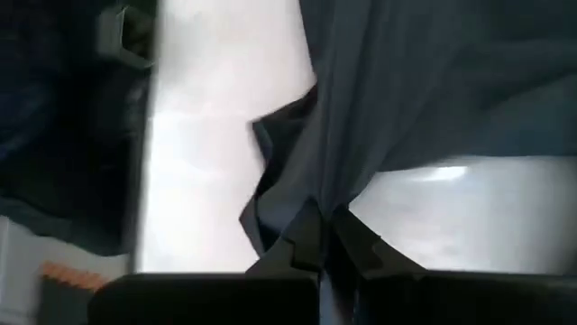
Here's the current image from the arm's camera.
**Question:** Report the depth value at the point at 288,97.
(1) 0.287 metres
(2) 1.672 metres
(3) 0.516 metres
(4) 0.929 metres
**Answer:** 1

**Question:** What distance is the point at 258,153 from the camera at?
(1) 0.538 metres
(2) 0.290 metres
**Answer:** 2

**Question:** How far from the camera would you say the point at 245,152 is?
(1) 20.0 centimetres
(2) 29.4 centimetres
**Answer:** 2

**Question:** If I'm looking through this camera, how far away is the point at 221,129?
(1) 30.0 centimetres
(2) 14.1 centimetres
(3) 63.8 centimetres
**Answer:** 1

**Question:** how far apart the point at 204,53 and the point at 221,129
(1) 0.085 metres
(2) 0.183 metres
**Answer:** 1

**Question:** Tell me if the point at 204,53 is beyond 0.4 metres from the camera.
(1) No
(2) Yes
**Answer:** 1

